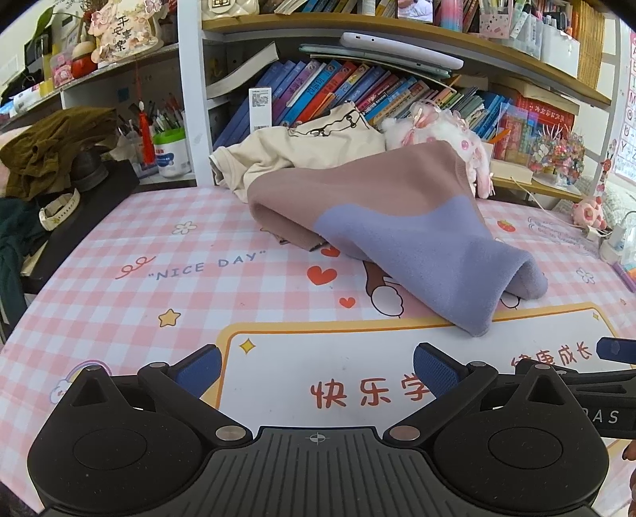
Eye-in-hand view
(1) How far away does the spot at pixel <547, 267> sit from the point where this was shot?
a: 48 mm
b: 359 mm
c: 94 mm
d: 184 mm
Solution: b
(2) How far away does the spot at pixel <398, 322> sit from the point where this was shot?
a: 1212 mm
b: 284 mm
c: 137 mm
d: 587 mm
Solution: b
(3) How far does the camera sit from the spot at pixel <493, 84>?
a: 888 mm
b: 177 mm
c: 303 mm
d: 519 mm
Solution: d
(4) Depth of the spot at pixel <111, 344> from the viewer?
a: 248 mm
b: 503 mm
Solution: a
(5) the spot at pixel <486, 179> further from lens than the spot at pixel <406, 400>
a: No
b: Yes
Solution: b
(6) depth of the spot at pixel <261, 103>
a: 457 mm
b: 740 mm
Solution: a
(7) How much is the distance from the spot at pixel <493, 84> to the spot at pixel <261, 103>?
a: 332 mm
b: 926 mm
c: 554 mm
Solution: c
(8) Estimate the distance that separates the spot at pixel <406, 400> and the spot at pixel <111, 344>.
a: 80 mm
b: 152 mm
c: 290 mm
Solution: c
